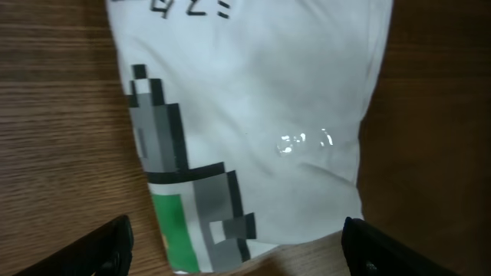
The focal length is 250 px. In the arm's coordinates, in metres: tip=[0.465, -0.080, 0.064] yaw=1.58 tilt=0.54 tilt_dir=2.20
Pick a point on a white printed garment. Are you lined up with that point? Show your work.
White printed garment: pixel (249, 72)
Where the gripper would land: (209, 193)
Error right in the image: about 0.024 m
Error up in the image: about 0.064 m
Image right, in the arm's axes = (cos(yaw), sin(yaw)) = (cos(1.58), sin(1.58)) = (-0.009, 1.000)
Image up, in the arm's axes = (-sin(yaw), cos(yaw)) = (-1.000, -0.009)
Move = error right * image right + error up * image up = 0.024 * (-0.009, 1.000) + 0.064 * (-1.000, -0.009) = (-0.064, 0.023) m
Goal = tip + move = (0.465, -0.080) + (-0.064, 0.023) = (0.401, -0.057) m
Length of the move = sqrt((-0.064)^2 + 0.023^2) = 0.068 m
Lined up (within 0.02 m)? 0.068 >= 0.02, so no
